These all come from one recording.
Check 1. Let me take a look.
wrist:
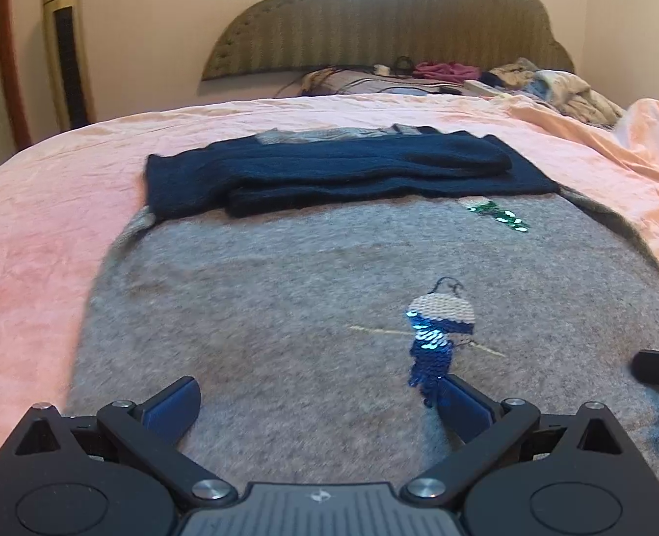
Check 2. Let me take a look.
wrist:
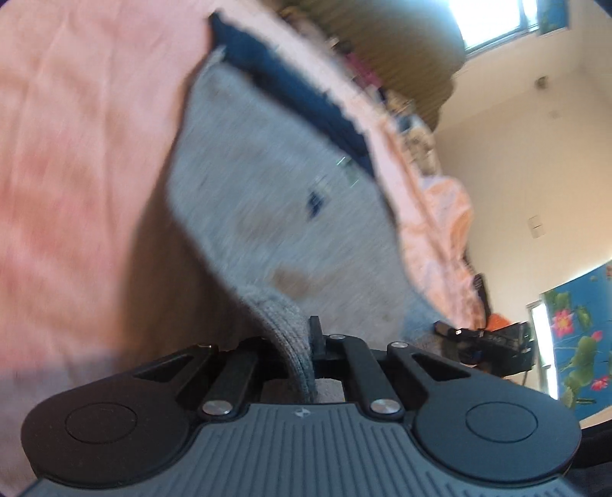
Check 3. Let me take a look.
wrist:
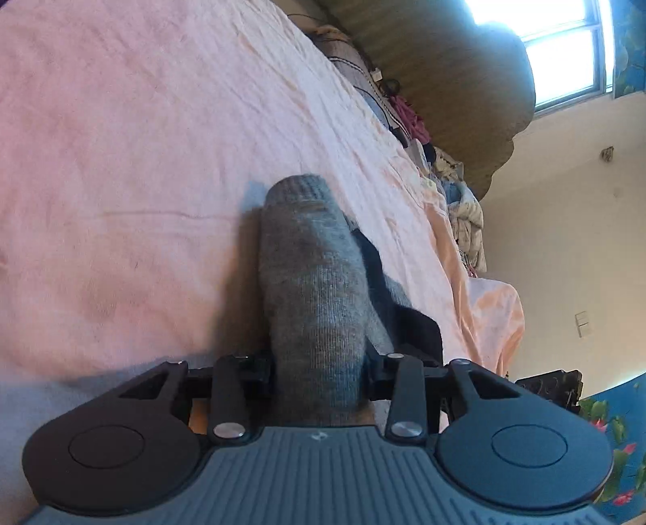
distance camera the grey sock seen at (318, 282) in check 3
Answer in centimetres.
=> Somewhere near 12.1 cm.
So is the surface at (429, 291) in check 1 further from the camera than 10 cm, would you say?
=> Yes.
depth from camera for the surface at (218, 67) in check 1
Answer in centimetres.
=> Approximately 112.7 cm.
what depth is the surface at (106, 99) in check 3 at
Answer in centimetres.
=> Somewhere near 10.0 cm.
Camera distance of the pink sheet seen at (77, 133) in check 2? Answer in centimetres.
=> The pink sheet seen at (77, 133) in check 2 sits about 11.9 cm away.
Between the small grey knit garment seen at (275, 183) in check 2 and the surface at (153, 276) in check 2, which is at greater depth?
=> That would be the small grey knit garment seen at (275, 183) in check 2.
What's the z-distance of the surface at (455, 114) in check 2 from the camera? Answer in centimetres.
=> Close to 200.1 cm.
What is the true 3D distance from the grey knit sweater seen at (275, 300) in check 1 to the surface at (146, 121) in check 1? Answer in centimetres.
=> Around 52.4 cm.
